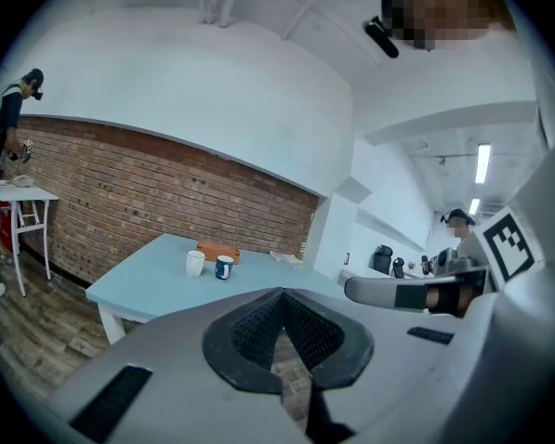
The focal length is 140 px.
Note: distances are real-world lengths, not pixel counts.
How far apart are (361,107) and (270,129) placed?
4.016ft

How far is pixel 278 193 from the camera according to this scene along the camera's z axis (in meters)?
1.208

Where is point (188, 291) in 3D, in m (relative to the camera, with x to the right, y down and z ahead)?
(-0.307, 0.239, 0.409)

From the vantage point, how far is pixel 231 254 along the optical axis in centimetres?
75.4

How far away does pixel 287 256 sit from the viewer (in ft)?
4.055

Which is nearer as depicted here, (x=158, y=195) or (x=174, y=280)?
(x=174, y=280)

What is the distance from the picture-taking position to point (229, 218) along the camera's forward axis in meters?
1.065

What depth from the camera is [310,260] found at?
128.3 cm

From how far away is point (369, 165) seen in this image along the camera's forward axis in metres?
1.178

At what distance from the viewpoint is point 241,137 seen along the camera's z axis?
0.894m

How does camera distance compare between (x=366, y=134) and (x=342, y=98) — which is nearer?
(x=366, y=134)

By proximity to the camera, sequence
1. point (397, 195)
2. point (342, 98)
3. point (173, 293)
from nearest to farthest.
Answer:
point (173, 293), point (342, 98), point (397, 195)

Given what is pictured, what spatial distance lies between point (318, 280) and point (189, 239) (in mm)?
961

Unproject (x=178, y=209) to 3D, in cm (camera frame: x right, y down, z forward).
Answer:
(-72.8, -9.2, 90.4)

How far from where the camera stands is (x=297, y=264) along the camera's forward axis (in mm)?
1132

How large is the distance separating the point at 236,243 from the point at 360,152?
53.98 inches

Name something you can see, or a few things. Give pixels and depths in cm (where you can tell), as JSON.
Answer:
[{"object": "brown box", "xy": [218, 251], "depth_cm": 72.5}, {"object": "white side table", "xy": [21, 194]}, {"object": "white cup", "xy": [194, 261], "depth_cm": 49.8}]

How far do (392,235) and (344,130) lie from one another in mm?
2056
